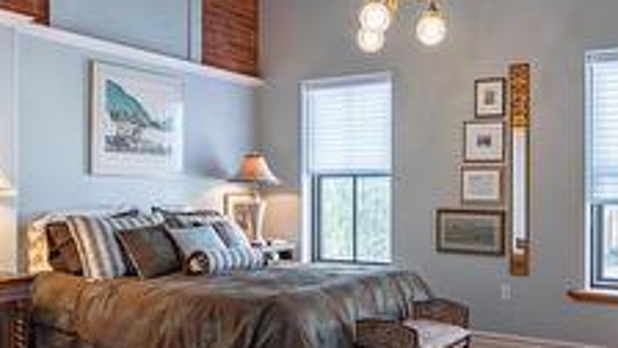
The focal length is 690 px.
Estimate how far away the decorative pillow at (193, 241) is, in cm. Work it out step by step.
Edge pixels: (167, 227), (227, 251)
Physical size ~ 41.3 cm
Apparent size = sqrt((227 - 167)**2 + (251 - 227)**2) = 65 px
Depth = focal length * physical size / apparent size = 690 * 41.3 / 65 = 438.4 cm
